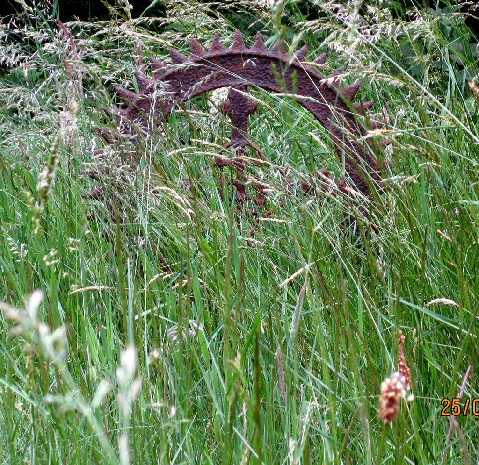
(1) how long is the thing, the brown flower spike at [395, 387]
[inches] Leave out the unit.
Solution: 3.1
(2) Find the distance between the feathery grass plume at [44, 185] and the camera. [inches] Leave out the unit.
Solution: 33.3
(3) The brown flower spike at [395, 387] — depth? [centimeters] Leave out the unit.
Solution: 74.9
